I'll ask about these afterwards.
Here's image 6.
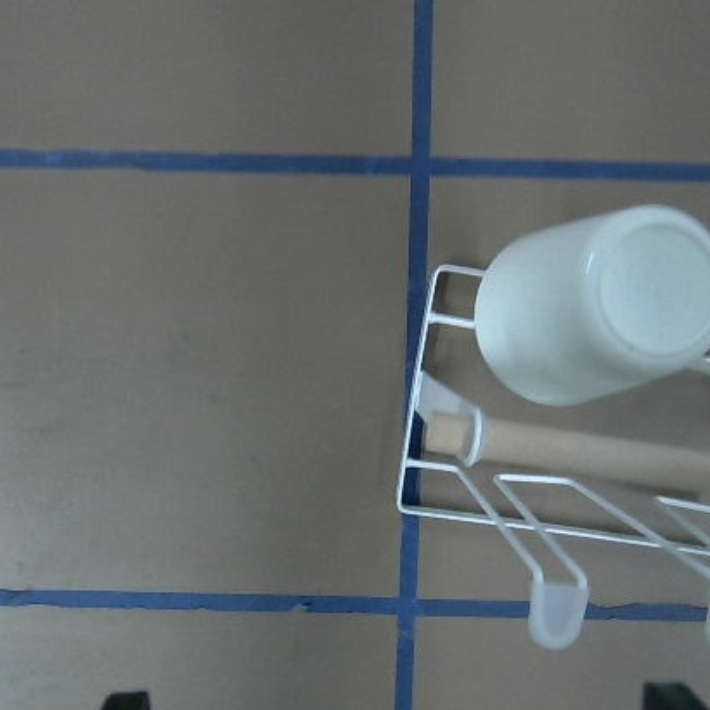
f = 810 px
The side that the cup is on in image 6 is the right.
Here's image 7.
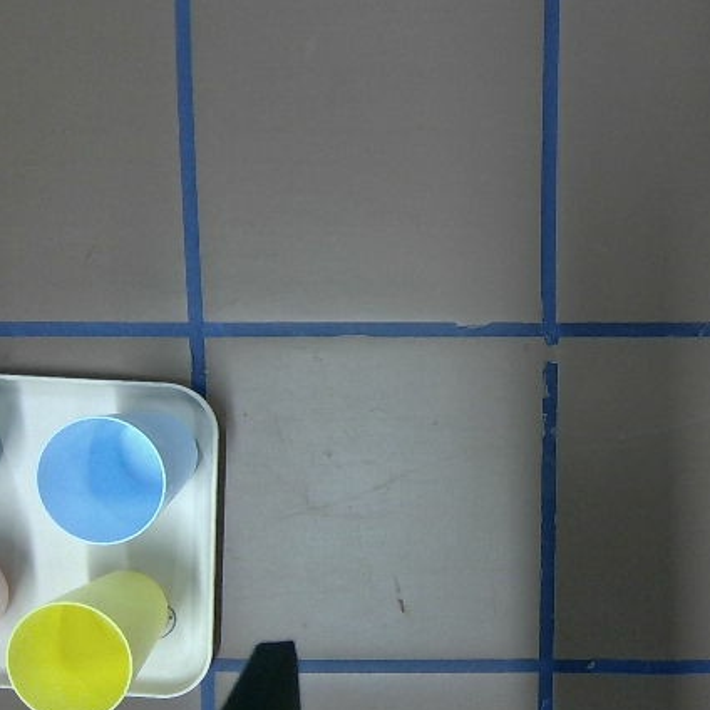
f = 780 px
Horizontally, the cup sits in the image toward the left.
